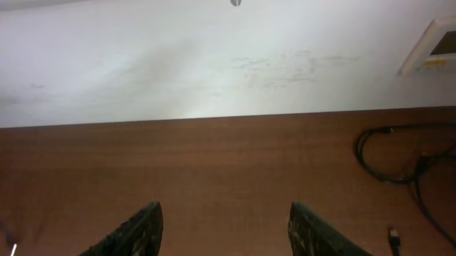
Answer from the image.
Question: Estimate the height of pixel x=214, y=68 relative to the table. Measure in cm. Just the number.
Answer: 18.8

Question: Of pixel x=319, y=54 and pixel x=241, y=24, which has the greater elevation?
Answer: pixel x=241, y=24

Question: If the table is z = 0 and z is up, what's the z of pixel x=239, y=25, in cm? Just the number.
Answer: 28.7

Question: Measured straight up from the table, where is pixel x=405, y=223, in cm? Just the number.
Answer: 0.0

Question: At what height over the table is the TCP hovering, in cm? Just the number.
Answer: 44.4

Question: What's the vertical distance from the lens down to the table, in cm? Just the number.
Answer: 54.2

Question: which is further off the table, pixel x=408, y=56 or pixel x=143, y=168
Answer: pixel x=408, y=56

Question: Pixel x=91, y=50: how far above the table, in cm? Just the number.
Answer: 26.5

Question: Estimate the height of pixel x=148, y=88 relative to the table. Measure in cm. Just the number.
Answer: 13.9

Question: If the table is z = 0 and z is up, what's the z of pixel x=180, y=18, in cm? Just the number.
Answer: 31.4

